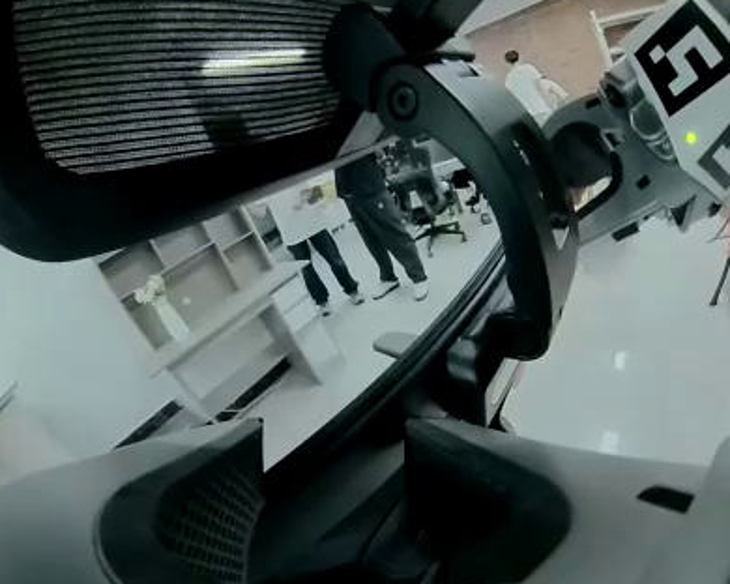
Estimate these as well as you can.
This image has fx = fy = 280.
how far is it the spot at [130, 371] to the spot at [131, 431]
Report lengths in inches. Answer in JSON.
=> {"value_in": 15.3}
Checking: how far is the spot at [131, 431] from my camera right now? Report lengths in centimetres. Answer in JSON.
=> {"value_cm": 124.1}
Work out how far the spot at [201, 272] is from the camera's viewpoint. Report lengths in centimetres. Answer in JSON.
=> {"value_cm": 154.3}
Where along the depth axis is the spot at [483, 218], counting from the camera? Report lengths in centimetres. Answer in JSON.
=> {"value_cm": 308.8}
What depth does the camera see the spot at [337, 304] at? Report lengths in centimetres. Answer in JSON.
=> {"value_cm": 262.3}
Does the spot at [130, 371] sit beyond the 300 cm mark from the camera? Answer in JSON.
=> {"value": false}
